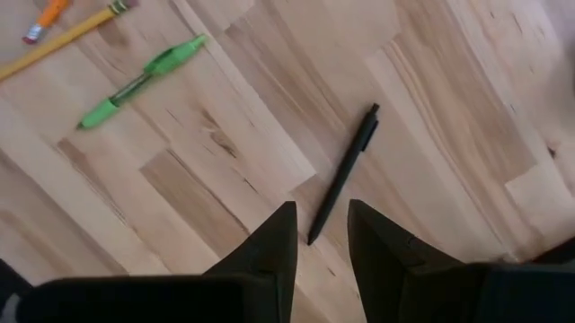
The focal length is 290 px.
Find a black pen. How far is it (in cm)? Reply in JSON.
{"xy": [343, 175], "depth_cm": 25.9}
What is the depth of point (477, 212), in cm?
26.8
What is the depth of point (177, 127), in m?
0.257
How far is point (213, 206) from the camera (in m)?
0.275
